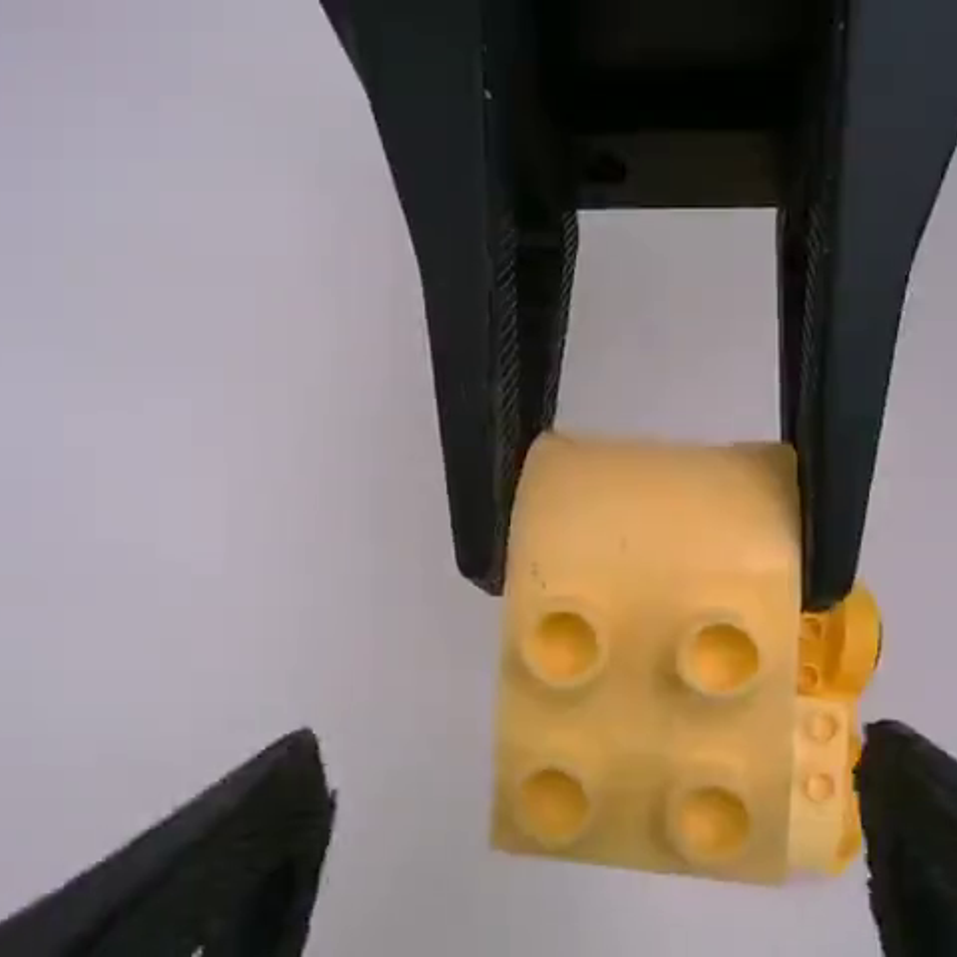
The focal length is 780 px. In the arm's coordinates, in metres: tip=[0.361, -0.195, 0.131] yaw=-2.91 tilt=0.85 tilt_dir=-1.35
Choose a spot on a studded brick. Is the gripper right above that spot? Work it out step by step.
Studded brick: pixel (640, 726)
Spot straight below the gripper: (595, 768)
Offset right in the picture ≈ 0.004 m
Offset up in the picture ≈ 0.003 m
Picture right, in the arm's axes = (cos(yaw), sin(yaw)) = (cos(-2.91), sin(-2.91)) = (-0.973, -0.230)
Picture up, in the arm's axes = (-sin(yaw), cos(yaw)) = (0.230, -0.973)
Move = offset right × picture right + offset up × picture up = 0.004 × (-0.973, -0.230) + 0.003 × (0.230, -0.973) = (-0.003, -0.004) m
Target = tip + move = (0.361, -0.195) + (-0.003, -0.004) = (0.358, -0.199) m
Distance to move = √((-0.003)² + (-0.004)²) = 0.005 m
Lined up (within 0.02 m)? 0.005 < 0.02, so yes
